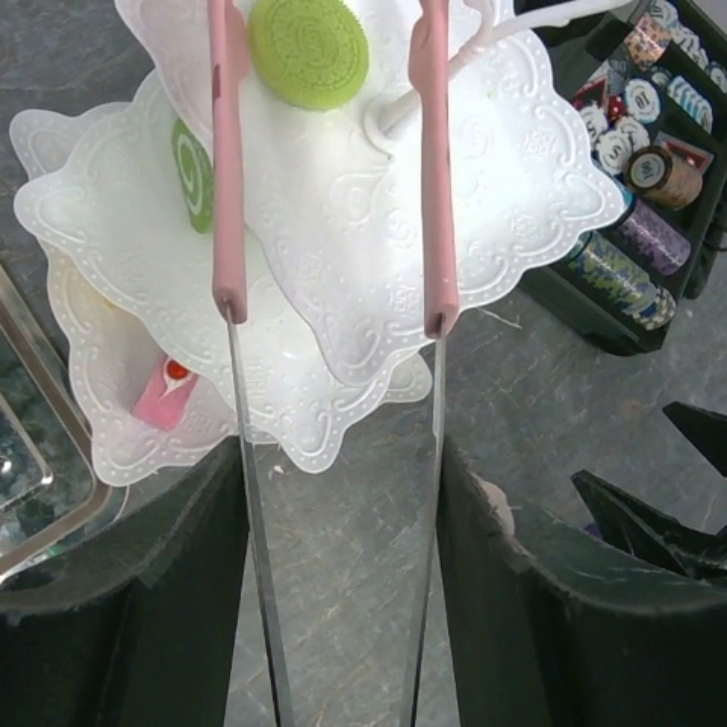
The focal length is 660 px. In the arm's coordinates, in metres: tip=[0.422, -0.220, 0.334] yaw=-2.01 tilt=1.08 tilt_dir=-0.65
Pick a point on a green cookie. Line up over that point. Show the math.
Green cookie: pixel (308, 50)
Going straight down, the gripper lands at: (176, 463)
Offset right in the picture ≈ 0.010 m
Offset up in the picture ≈ 0.137 m
Picture right, in the arm's axes = (cos(yaw), sin(yaw)) = (cos(-2.01), sin(-2.01)) = (-0.425, -0.905)
Picture up, in the arm's axes = (-sin(yaw), cos(yaw)) = (0.905, -0.425)
Move = offset right × picture right + offset up × picture up = 0.010 × (-0.425, -0.905) + 0.137 × (0.905, -0.425) = (0.120, -0.067) m
Target = tip + move = (0.422, -0.220) + (0.120, -0.067) = (0.542, -0.287) m
Distance to move = √(0.120² + (-0.067)²) = 0.137 m
Lined up to begin with (within 0.02 m)? 0.137 ≥ 0.02, so no
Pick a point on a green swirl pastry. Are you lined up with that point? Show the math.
Green swirl pastry: pixel (193, 174)
Going straight down, the gripper lands at: (176, 463)
Offset right in the picture ≈ -0.014 m, after correcting for the viewing angle (in raw pixels, the point is right of the landing spot)
Offset up in the picture ≈ 0.137 m
Picture right, in the arm's axes = (cos(yaw), sin(yaw)) = (cos(-2.01), sin(-2.01)) = (-0.425, -0.905)
Picture up, in the arm's axes = (-sin(yaw), cos(yaw)) = (0.905, -0.425)
Move = offset right × picture right + offset up × picture up = -0.014 × (-0.425, -0.905) + 0.137 × (0.905, -0.425) = (0.130, -0.046) m
Target = tip + move = (0.422, -0.220) + (0.130, -0.046) = (0.552, -0.266) m
Distance to move = √(0.130² + (-0.046)²) = 0.138 m
Lined up (within 0.02 m)? 0.138 ≥ 0.02, so no
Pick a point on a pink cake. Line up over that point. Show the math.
Pink cake: pixel (167, 391)
Going straight down, the gripper lands at: (176, 463)
Offset right in the picture ≈ -0.012 m
Offset up in the picture ≈ 0.044 m
Picture right, in the arm's axes = (cos(yaw), sin(yaw)) = (cos(-2.01), sin(-2.01)) = (-0.425, -0.905)
Picture up, in the arm's axes = (-sin(yaw), cos(yaw)) = (0.905, -0.425)
Move = offset right × picture right + offset up × picture up = -0.012 × (-0.425, -0.905) + 0.044 × (0.905, -0.425) = (0.045, -0.008) m
Target = tip + move = (0.422, -0.220) + (0.045, -0.008) = (0.467, -0.228) m
Distance to move = √(0.045² + (-0.008)²) = 0.046 m
Lined up to begin with (within 0.02 m)? 0.046 ≥ 0.02, so no
